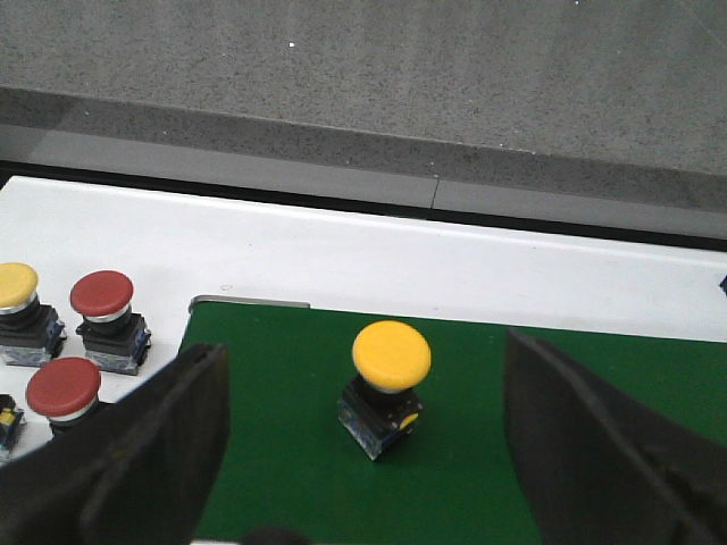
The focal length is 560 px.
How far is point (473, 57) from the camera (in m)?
0.629
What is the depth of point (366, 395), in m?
0.287
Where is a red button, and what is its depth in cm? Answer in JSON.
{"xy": [102, 292], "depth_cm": 36.1}
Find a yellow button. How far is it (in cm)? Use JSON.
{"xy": [392, 354], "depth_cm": 26.7}
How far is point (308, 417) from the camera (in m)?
0.322
